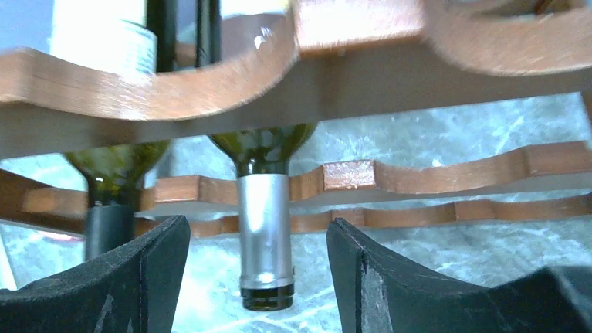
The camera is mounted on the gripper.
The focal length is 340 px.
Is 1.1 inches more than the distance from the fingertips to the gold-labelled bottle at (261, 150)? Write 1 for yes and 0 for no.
0

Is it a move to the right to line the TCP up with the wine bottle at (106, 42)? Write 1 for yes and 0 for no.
0

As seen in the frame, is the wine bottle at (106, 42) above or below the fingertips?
above

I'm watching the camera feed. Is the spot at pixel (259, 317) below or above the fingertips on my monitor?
below

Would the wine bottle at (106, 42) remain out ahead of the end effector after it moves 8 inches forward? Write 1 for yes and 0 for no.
0

